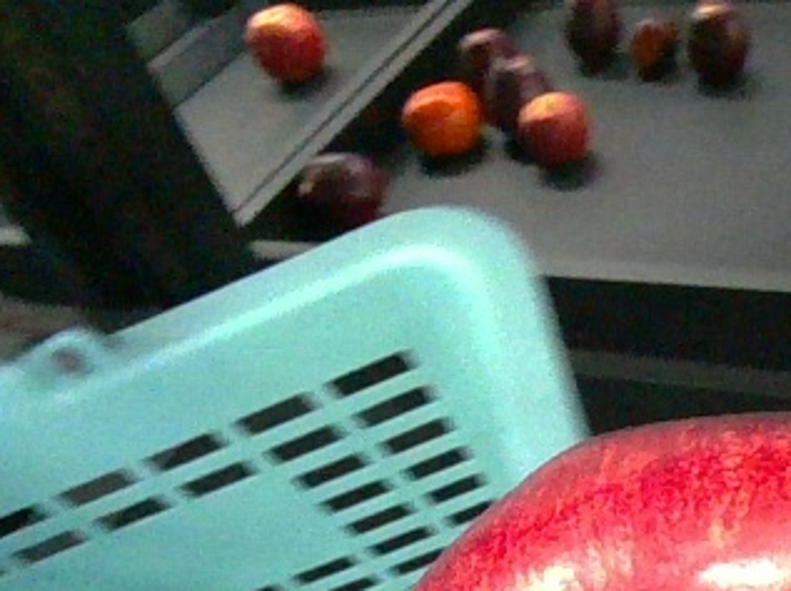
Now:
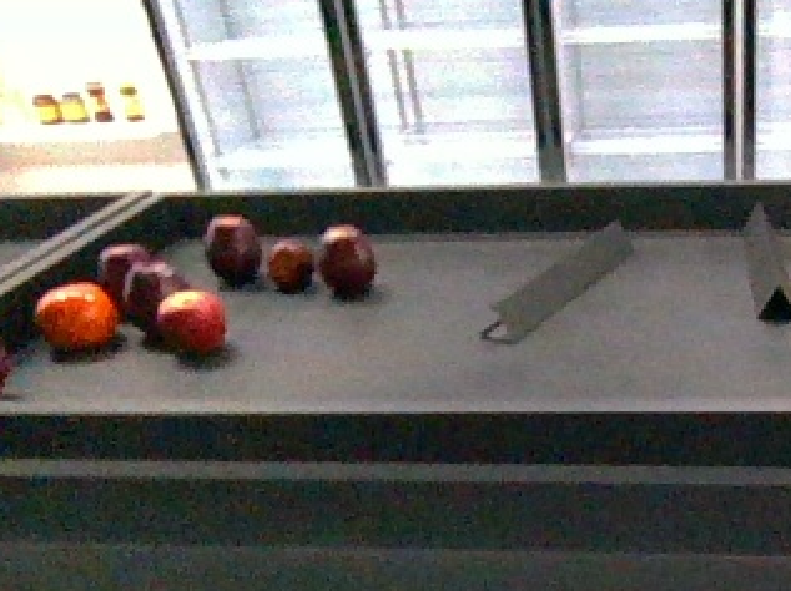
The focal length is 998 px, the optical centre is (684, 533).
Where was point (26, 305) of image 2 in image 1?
[394, 106]
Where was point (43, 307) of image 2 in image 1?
[410, 111]
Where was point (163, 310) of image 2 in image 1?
[526, 118]
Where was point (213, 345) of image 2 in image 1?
[576, 156]
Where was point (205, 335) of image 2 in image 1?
[569, 146]
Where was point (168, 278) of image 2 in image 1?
[530, 76]
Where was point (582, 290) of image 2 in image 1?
out of view
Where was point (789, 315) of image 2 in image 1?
out of view
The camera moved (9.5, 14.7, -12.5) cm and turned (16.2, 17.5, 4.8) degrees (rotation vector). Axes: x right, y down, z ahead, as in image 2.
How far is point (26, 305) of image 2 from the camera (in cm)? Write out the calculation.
Same point in image 1: (394, 106)
Lens distortion: too large to triangulate
Depth by eye ≈ 121.5 cm
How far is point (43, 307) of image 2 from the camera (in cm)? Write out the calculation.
Same point in image 1: (410, 111)
Lens distortion: too large to triangulate
Depth by eye ≈ 118.6 cm
